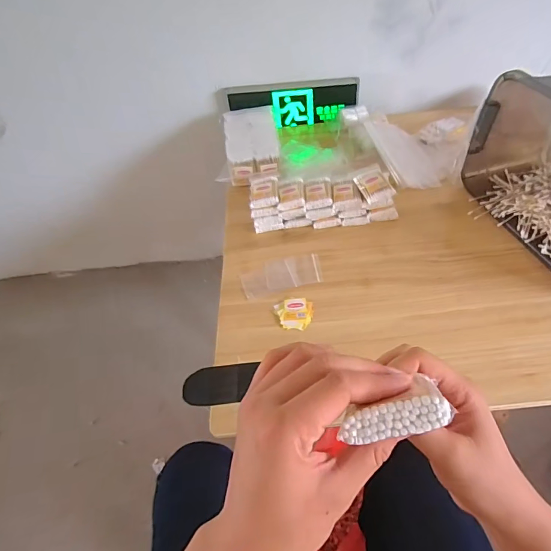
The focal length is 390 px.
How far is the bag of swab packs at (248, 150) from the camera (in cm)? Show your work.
Endpoints: (248, 109), (248, 184)
Physical size ≈ 17.7 cm
Size in the image = 184 - 109 = 75 px
Distance from the camera = focal length * physical size / size in the image = 390 * 17.7 / 75 = 92.0 cm
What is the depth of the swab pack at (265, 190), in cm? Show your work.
Endpoints: (263, 176), (263, 208)
Physical size ≈ 6.4 cm
Size in the image = 208 - 176 = 32 px
Distance from the camera = focal length * physical size / size in the image = 390 * 6.4 / 32 = 78.0 cm
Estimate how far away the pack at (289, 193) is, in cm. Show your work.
Endpoints: (291, 179), (291, 210)
Physical size ≈ 6.2 cm
Size in the image = 210 - 179 = 31 px
Distance from the camera = focal length * physical size / size in the image = 390 * 6.2 / 31 = 78.0 cm
